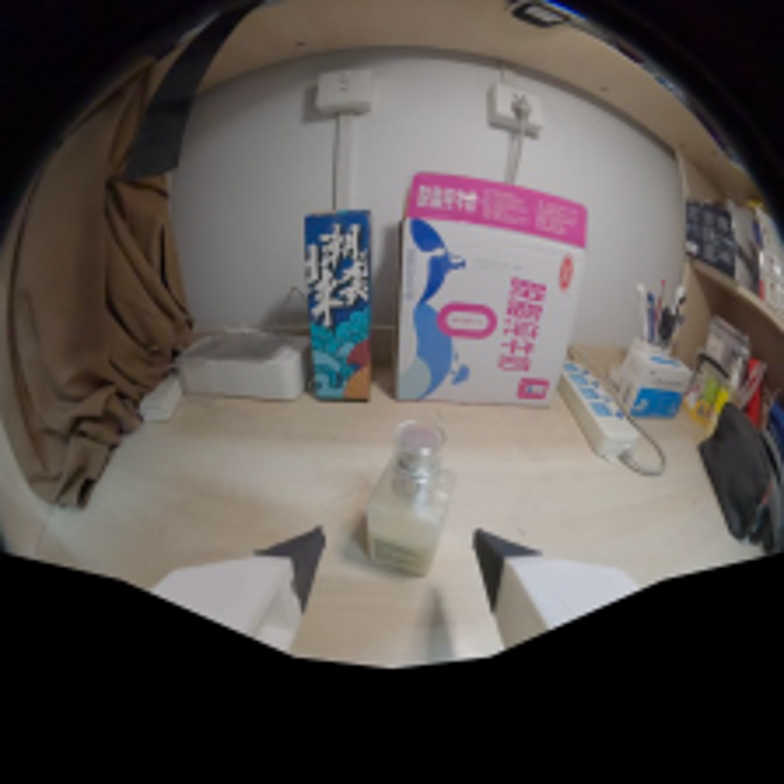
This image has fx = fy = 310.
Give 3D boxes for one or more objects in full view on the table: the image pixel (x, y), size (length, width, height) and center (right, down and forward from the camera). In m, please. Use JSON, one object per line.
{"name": "glass perfume bottle", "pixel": [407, 512], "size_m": [0.046, 0.036, 0.113], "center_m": [0.010, 0.077, 0.181]}

